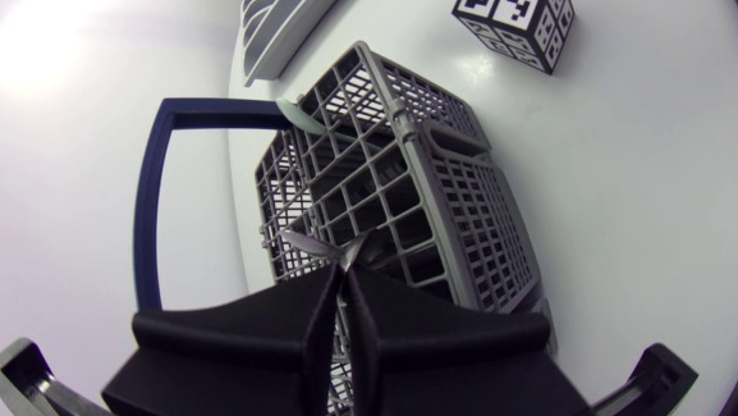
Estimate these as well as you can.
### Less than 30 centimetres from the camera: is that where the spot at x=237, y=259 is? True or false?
false

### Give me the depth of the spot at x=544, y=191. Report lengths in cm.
Approximately 17.7 centimetres.

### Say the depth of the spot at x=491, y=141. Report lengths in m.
The spot at x=491, y=141 sits about 0.205 metres away.

